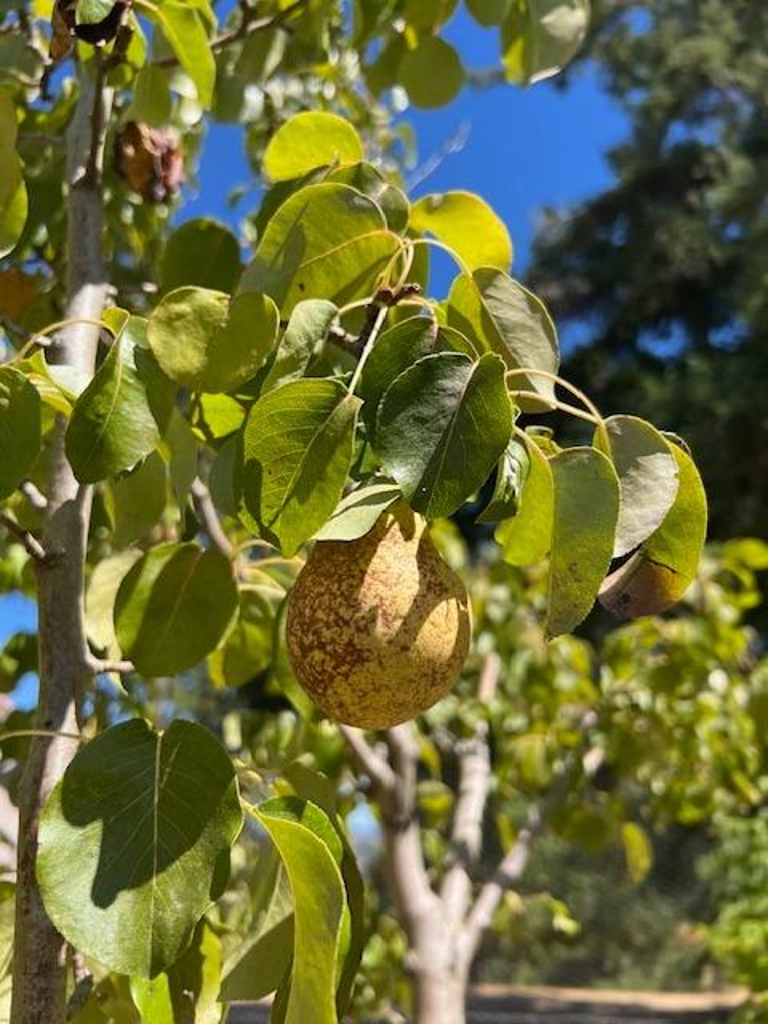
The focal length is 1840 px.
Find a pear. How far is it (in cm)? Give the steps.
Position in the image: (378, 624)
Endpoints: (360, 727), (400, 503)
Size in the image = √((400 − 360)² + (727 − 503)²) = 228 px
Actual size ≈ 8.0 cm
Distance = focal length × actual size / size in the image = 1840 × 8.0 / 228 = 64.6 cm
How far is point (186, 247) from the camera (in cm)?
78.9
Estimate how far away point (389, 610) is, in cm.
64.0
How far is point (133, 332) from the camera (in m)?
0.65
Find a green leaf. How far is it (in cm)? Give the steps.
Position in the image: (140, 844)
Endpoints: (101, 962), (175, 722)
Size in the image = √((175 − 101)² + (962 − 722)²) = 251 px
Actual size ≈ 8.3 cm
Distance = focal length × actual size / size in the image = 1840 × 8.3 / 251 = 60.8 cm
